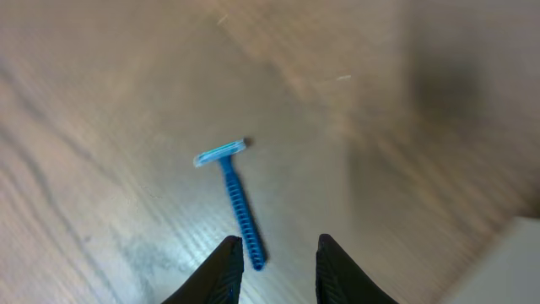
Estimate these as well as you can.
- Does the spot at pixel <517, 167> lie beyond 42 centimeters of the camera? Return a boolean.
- False
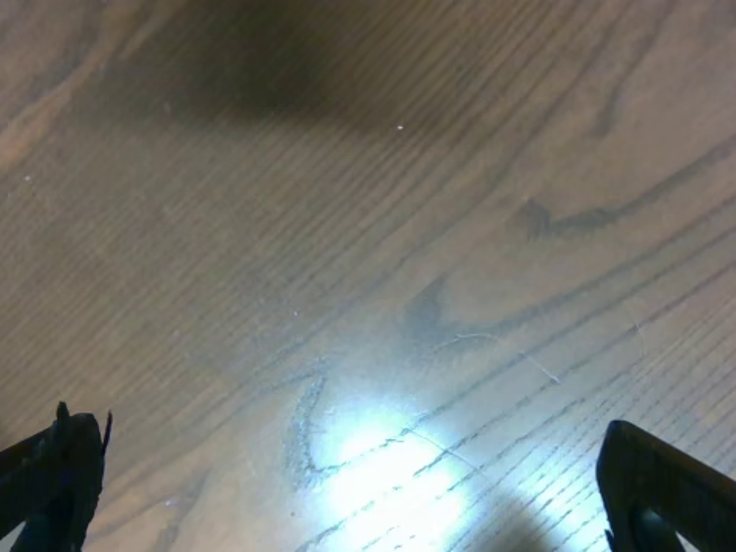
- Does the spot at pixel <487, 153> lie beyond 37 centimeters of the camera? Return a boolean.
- False
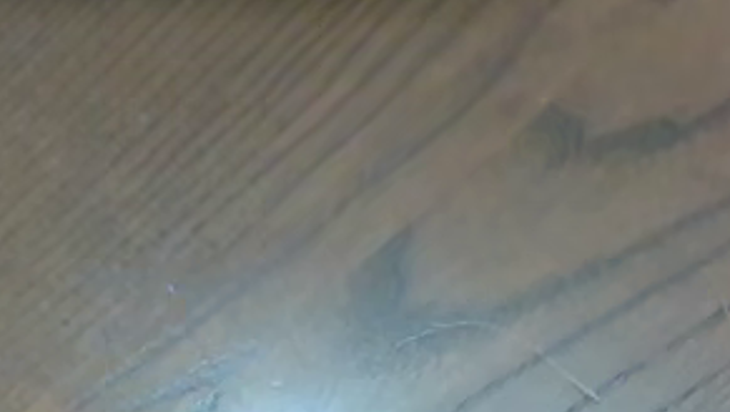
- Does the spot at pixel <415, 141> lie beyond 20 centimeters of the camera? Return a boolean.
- True
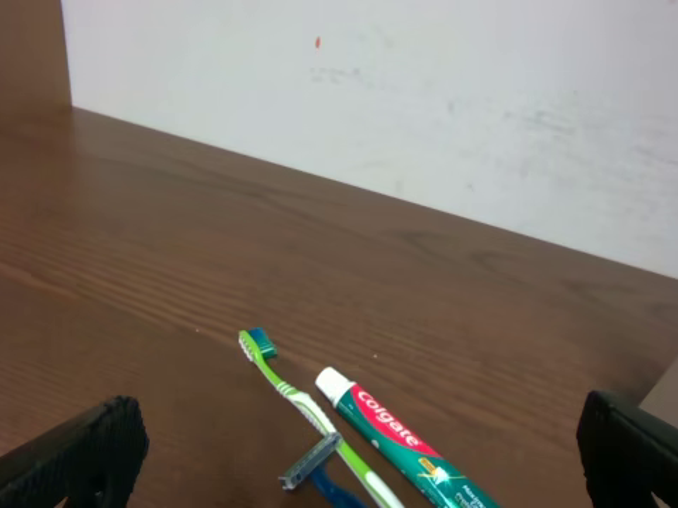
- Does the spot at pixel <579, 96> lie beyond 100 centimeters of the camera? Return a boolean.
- False
